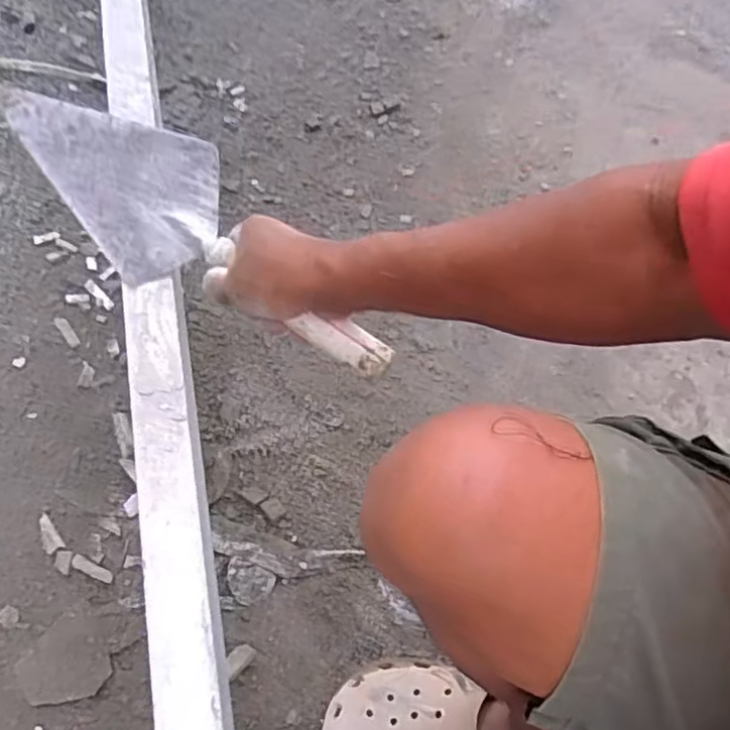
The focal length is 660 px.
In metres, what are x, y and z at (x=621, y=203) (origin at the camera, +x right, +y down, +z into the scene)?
(0.127, -0.076, 0.343)

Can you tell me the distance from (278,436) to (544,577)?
0.517m

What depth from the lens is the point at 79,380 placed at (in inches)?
31.24

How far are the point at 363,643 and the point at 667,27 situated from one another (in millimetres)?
1062

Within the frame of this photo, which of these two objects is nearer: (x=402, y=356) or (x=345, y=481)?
(x=345, y=481)

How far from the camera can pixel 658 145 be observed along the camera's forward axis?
101.1cm

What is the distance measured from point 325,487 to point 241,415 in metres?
0.135

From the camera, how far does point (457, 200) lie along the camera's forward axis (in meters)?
0.966

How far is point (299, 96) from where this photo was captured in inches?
42.04

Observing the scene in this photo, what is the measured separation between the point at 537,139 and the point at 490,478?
0.821 metres

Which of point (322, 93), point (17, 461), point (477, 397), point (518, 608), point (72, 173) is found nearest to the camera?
point (518, 608)

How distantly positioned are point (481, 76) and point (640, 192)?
0.820m

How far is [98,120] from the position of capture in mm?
567

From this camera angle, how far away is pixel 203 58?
3.641ft

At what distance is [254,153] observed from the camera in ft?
3.297

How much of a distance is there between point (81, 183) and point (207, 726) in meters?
0.435

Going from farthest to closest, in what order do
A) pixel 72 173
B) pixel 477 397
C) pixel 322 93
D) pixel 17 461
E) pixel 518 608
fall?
pixel 322 93 > pixel 477 397 > pixel 17 461 > pixel 72 173 > pixel 518 608

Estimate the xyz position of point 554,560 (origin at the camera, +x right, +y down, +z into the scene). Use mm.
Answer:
(88, 92, 297)

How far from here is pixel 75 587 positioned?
0.651m

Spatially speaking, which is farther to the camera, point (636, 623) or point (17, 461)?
point (17, 461)

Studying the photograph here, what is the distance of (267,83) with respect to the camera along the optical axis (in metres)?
1.087

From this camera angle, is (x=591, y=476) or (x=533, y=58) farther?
(x=533, y=58)

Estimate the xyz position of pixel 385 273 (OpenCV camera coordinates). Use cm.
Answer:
(1.3, -5.5, 43.7)
